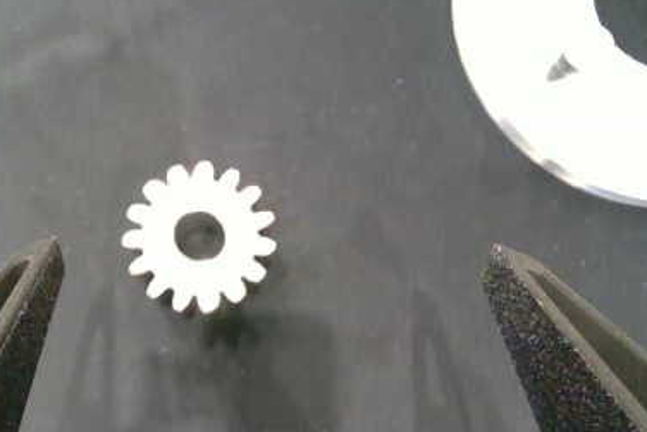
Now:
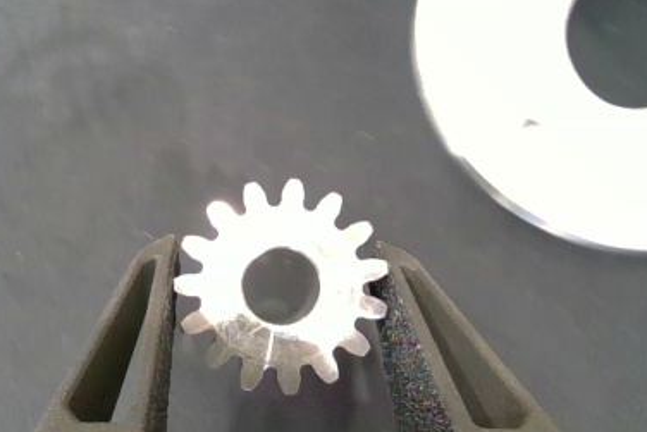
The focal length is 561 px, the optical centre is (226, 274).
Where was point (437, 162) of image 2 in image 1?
[467, 110]
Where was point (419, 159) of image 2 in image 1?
[448, 106]
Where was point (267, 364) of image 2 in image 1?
moved
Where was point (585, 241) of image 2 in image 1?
[605, 192]
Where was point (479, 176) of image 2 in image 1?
[506, 124]
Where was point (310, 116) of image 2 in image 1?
[345, 58]
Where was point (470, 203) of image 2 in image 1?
[496, 151]
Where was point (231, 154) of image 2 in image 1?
[267, 90]
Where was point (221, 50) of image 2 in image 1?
out of view
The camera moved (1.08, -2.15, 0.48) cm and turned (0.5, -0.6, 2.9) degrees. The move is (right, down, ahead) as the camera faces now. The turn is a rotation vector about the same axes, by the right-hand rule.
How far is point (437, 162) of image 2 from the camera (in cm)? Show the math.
In image 1: (467, 110)
Lens distortion: small
Without the rotation = (467, 110) rotated by (-0.5, 0.6, -2.9) degrees = (465, 102)
Disparity in y = 102 - 162 = -60 px
Pixels from centre = 102 - 274 = -172 px
Depth = (focal length × move down - pixels from centre × move ahead) / disparity = (561 × (-2.15) - (-172) × 0.48) / (-60) = (-1206.15 - (-82.56)) / (-60) = -1123.59 / (-60) = 18.7 cm
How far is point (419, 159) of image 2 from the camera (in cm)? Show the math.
In image 1: (448, 106)
Lens distortion: small
Without the rotation = (448, 106) rotated by (-0.5, 0.6, -2.9) degrees = (446, 99)
Disparity in y = 99 - 159 = -60 px
Pixels from centre = 99 - 274 = -175 px
Depth = (focal length × move down - pixels from centre × move ahead) / disparity = (561 × (-2.15) - (-175) × 0.48) / (-60) = (-1206.15 - (-84)) / (-60) = -1122.15 / (-60) = 18.7 cm
